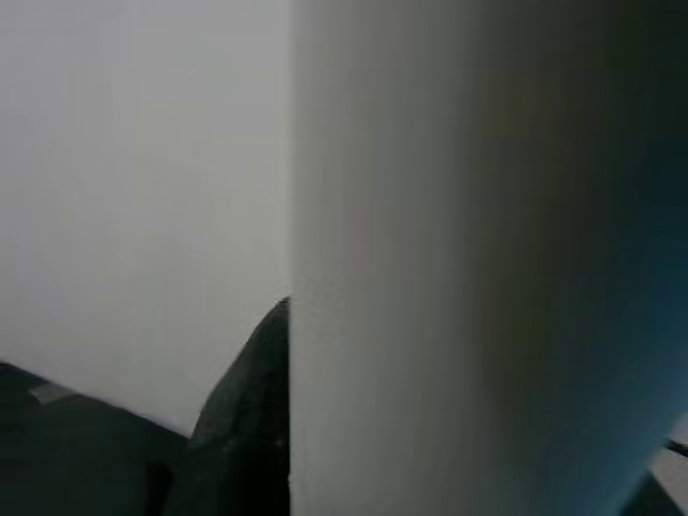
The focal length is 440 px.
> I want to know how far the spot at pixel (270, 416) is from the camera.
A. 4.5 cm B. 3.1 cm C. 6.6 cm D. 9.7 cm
C
